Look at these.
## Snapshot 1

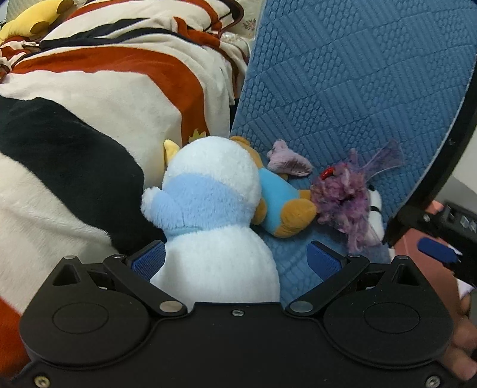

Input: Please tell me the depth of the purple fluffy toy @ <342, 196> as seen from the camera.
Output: Close to 300 mm.
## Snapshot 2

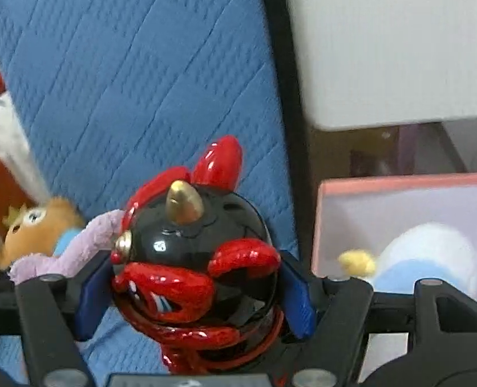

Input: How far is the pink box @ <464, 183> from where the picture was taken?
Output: Looks like 363 mm.
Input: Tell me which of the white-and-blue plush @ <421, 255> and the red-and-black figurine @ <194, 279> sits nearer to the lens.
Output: Going with the red-and-black figurine.
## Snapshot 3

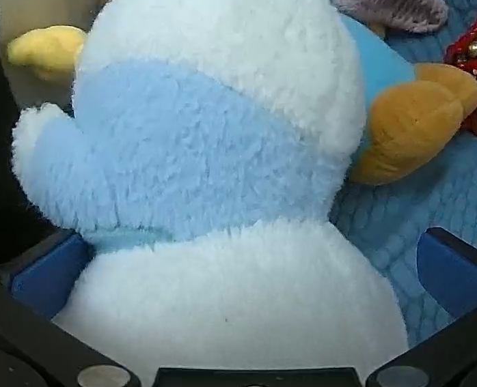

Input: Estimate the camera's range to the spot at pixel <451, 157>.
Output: About 317 mm.
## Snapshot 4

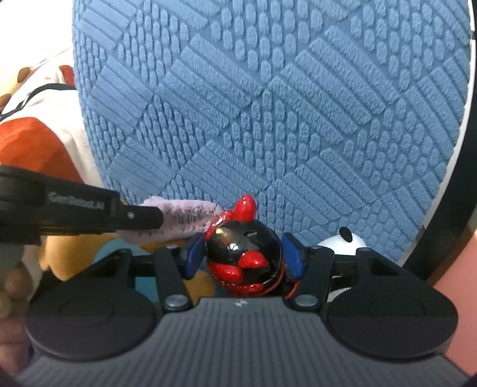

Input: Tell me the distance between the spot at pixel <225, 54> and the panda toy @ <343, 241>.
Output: That's roughly 152 mm.
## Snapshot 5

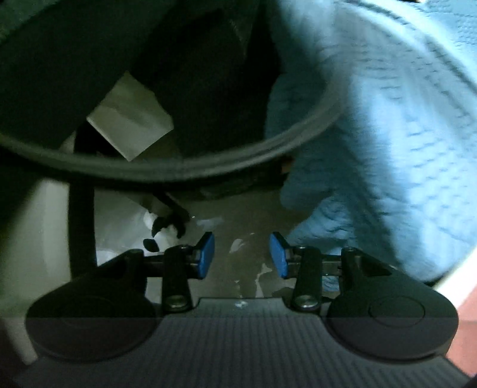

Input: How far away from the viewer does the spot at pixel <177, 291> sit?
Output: Roughly 64 mm.
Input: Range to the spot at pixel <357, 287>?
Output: Roughly 59 mm from the viewpoint.
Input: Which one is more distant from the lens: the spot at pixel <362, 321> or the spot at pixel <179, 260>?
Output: The spot at pixel <179, 260> is more distant.
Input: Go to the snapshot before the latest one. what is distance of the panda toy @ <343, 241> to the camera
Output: Maybe 153 mm.
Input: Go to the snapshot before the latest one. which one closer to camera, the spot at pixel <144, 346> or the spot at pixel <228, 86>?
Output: That's the spot at pixel <144, 346>.
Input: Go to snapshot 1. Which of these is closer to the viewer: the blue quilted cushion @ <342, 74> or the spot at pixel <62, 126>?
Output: The spot at pixel <62, 126> is in front.
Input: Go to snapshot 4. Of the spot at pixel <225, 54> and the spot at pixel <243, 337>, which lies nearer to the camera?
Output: The spot at pixel <243, 337> is the nearer one.
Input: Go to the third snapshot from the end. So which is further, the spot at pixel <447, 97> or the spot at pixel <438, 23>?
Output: Farther: the spot at pixel <438, 23>
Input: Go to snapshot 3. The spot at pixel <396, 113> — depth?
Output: 240 mm.
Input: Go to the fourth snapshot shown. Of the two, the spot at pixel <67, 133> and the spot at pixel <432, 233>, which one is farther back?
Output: The spot at pixel <67, 133> is farther.
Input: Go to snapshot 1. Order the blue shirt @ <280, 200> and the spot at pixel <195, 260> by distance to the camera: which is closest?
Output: The nearer one is the spot at pixel <195, 260>.
